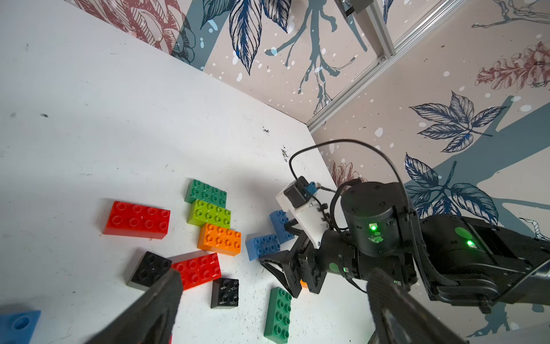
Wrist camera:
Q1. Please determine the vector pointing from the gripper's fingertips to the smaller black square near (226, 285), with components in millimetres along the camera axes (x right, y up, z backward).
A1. -65, -101, -169

